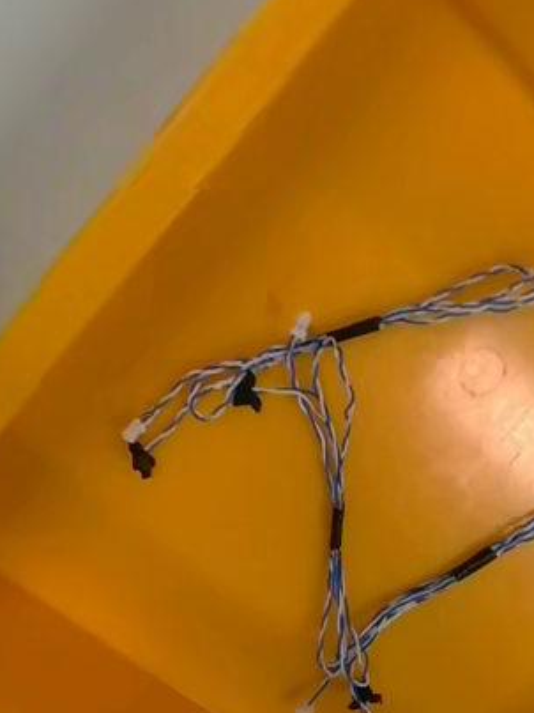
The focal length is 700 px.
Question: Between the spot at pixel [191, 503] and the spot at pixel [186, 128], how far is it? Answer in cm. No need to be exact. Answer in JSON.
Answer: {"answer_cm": 15}

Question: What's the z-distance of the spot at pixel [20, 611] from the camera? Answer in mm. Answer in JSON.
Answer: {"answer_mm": 255}

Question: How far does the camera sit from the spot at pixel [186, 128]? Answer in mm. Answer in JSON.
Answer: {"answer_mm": 180}

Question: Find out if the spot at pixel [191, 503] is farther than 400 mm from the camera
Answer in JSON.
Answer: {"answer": false}

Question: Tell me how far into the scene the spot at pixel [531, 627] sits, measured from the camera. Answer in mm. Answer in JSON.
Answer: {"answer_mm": 308}

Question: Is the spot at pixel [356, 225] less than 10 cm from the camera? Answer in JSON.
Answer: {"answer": false}

